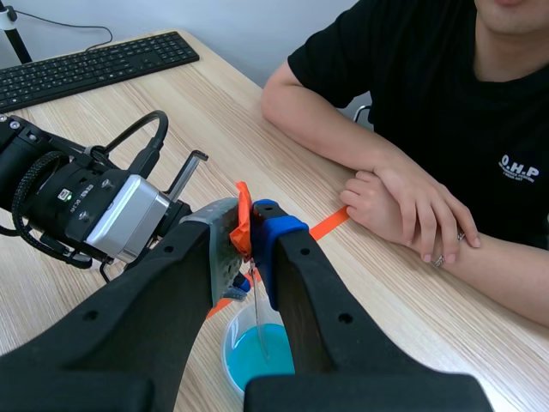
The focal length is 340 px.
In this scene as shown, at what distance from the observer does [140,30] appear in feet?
2.75

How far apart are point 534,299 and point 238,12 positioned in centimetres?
80.7

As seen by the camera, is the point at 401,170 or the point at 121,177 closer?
the point at 121,177

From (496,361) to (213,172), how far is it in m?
0.46

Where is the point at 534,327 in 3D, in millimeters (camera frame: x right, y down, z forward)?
(324, 156, 420)

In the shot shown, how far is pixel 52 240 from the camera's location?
23.9cm

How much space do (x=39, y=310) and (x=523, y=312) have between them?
1.920 ft

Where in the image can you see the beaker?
(233, 350)

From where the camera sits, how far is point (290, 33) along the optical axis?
82.5 centimetres

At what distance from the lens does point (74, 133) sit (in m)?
0.56

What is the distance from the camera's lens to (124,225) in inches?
7.14

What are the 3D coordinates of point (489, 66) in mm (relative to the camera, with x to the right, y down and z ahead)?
(272, -179, 431)

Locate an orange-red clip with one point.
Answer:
[243, 227]

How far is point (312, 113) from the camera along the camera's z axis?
0.55m

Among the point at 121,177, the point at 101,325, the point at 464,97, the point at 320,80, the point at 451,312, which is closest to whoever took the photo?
the point at 101,325

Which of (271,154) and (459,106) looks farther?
(271,154)

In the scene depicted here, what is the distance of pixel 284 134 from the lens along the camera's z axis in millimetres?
613

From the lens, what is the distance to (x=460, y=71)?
0.45 meters

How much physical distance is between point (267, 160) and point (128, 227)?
1.310 ft
